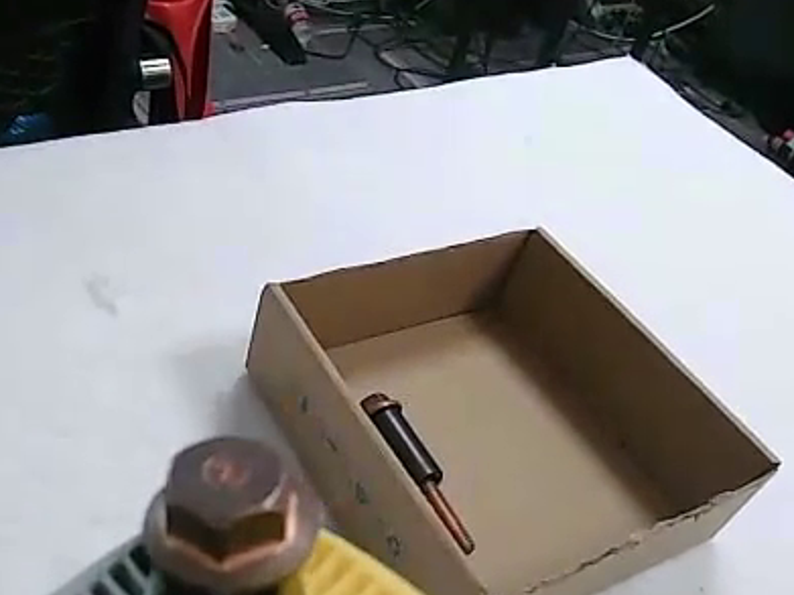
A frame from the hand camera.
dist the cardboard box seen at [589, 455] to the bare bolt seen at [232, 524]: 32.3 cm
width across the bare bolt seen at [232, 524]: 1.9 cm
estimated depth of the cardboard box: 39.9 cm
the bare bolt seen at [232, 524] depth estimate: 10.9 cm
